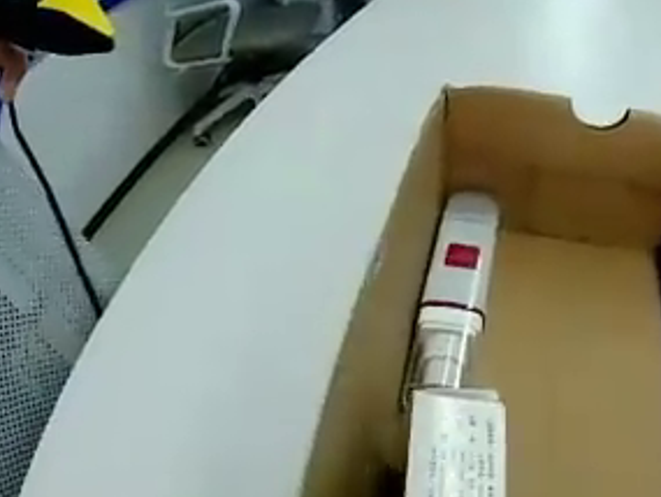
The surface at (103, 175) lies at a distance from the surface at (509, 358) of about 1788 millimetres.
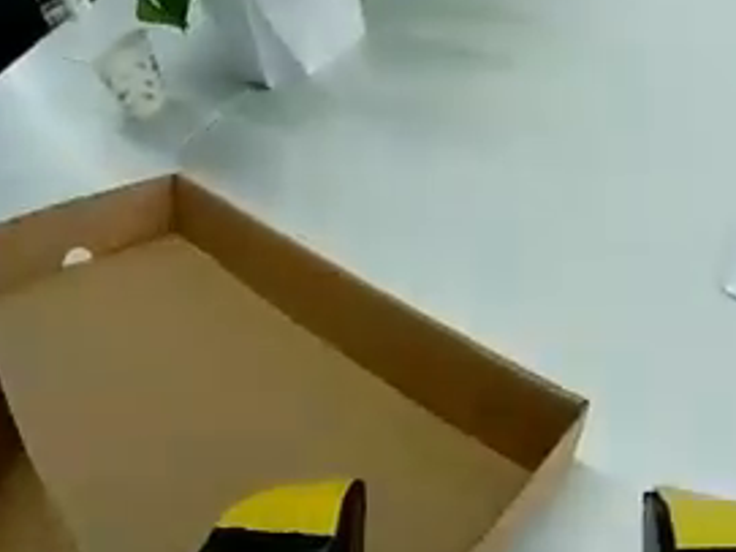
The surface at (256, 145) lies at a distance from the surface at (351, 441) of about 303 millimetres.
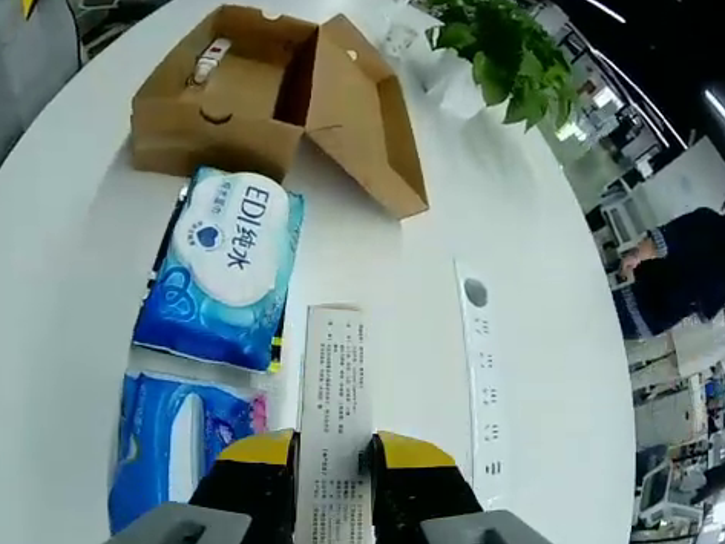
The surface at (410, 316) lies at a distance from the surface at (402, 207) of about 114 millimetres.
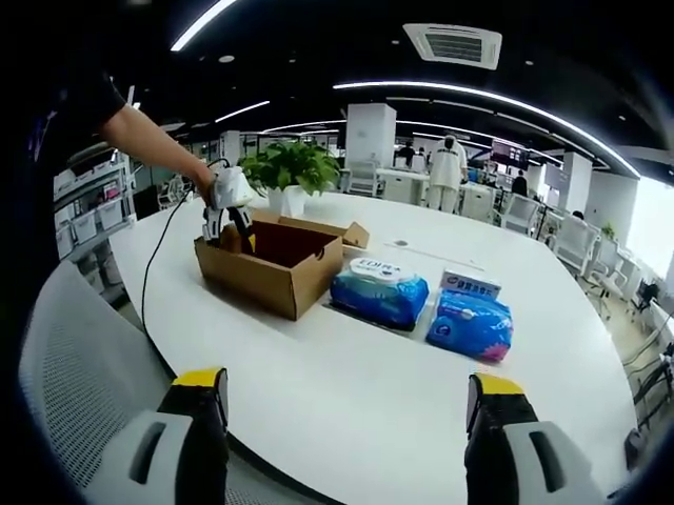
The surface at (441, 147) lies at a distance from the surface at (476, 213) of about 1085 millimetres.
